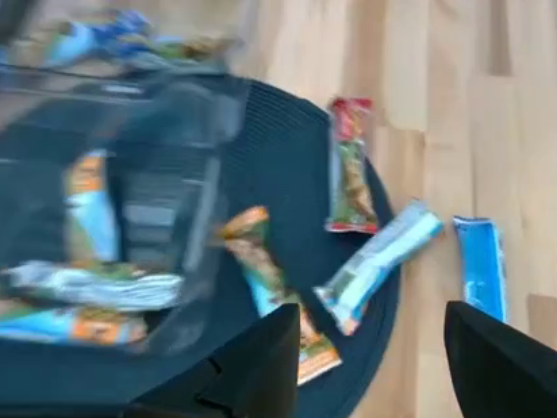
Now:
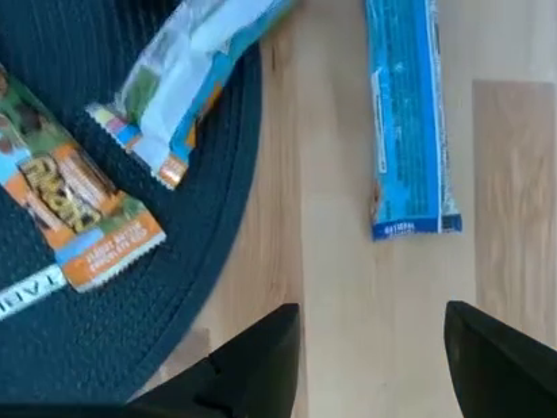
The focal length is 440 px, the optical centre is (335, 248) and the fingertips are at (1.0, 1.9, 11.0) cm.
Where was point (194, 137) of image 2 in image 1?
[365, 309]
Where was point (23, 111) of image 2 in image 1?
[285, 286]
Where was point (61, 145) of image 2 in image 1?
[299, 304]
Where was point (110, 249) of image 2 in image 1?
[311, 363]
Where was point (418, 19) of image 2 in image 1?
[492, 259]
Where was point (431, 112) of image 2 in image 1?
[501, 310]
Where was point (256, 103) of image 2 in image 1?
[396, 295]
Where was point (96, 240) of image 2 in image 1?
[306, 357]
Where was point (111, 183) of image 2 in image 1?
[318, 328]
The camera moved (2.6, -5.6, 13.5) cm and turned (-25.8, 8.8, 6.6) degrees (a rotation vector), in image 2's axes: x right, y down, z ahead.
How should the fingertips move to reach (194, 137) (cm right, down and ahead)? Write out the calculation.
Same point in image 1: (365, 309)
Lens distortion: small
Without the rotation = (365, 309) rotated by (25.8, -8.8, -6.6) degrees = (291, 106)
Shift in x = 291 - 194 = 97 px
Pixels from centre = 291 - 335 = -44 px
Depth = (focal length · move right - pixels from centre · move ahead) / shift = (440 · 2.6 - (-44) · 13.5) / 97 = (1144 - (-594)) / 97 = 1738 / 97 = 17.9 cm
Right of the camera = (x - centre x) · depth / focal length = (194 - 335) · 17.9 / 440 = -5.7 cm
Down from the camera = (y - centre y) · depth / focal length = (137 - 248) · 17.9 / 440 = -4.5 cm
From the fingertips = (right, down, depth) - fingertips = (-5.7, -4.5, 17.9) - (1.0, 1.9, 11.0) = (-6.7, -6.4, 6.9) cm
Between the fingers? no
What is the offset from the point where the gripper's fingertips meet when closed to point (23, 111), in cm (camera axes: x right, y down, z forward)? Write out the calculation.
Same point in image 1: (285, 286)
Lens distortion: small
Without the rotation = (285, 286) rotated by (25.8, -8.8, -6.6) degrees = (201, 89)
Shift in x = 201 - 23 = 178 px
Pixels from centre = 201 - 335 = -134 px
Depth = (focal length · move right - pixels from centre · move ahead) / shift = (440 · 2.6 - (-134) · 13.5) / 178 = (1144 - (-1809)) / 178 = 2953 / 178 = 16.6 cm
Right of the camera = (x - centre x) · depth / focal length = (23 - 335) · 16.6 / 440 = -11.8 cm
Down from the camera = (y - centre y) · depth / focal length = (111 - 248) · 16.6 / 440 = -5.2 cm
From the fingertips = (right, down, depth) - fingertips = (-11.8, -5.2, 16.6) - (1.0, 1.9, 11.0) = (-12.8, -7.1, 5.6) cm
Between the fingers? no
